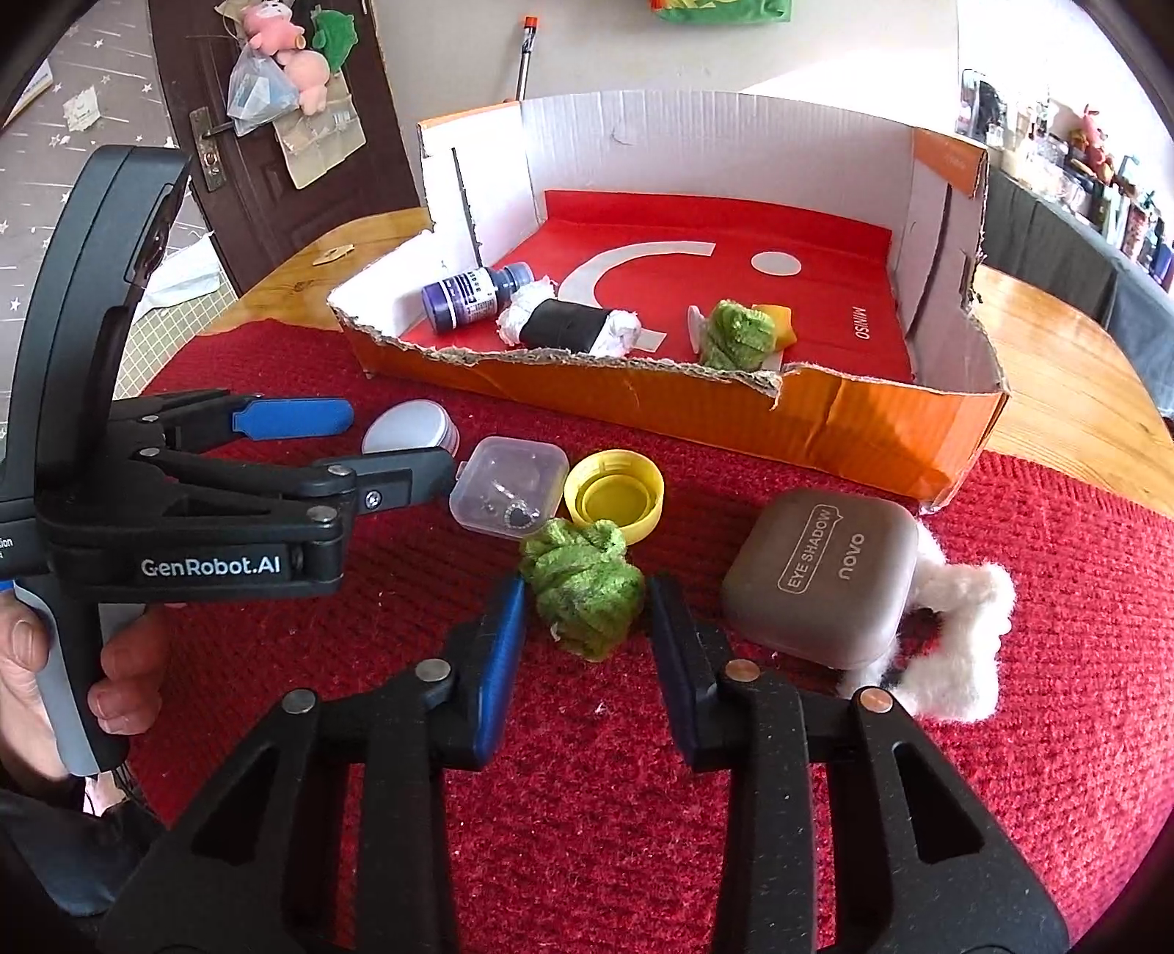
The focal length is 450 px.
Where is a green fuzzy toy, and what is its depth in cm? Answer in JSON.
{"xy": [588, 591], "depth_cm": 10.7}
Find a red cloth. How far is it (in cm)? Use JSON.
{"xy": [585, 842], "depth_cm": 8.4}
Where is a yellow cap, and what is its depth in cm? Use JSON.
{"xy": [613, 485], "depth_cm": 15.0}
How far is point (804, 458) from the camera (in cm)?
14.1
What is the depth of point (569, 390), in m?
0.152
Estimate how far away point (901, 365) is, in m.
0.171
